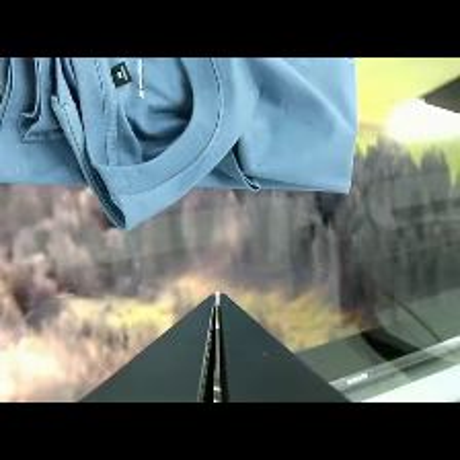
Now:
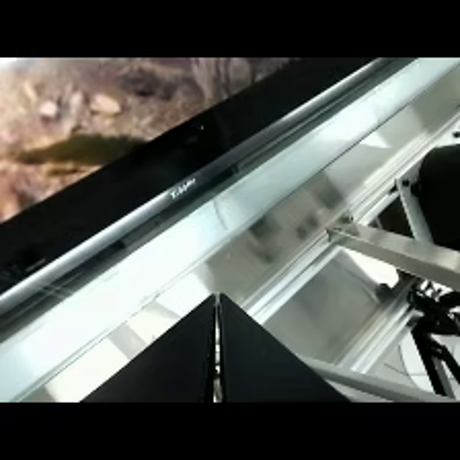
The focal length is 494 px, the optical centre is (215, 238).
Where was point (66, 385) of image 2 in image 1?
out of view
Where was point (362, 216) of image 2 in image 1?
out of view
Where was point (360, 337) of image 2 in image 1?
out of view
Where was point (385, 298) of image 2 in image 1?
out of view
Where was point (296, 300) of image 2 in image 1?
out of view
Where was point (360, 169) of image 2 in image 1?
out of view
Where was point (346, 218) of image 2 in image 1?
out of view
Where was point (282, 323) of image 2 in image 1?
out of view
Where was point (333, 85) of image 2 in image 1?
out of view
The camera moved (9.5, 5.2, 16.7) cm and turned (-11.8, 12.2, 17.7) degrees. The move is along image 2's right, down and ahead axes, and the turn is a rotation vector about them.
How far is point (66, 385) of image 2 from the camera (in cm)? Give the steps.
Same point in image 1: out of view, so can't triangulate
Depth ~ 35.8 cm
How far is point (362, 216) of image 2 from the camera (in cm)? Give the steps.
Same point in image 1: out of view, so can't triangulate
Depth ~ 53.0 cm
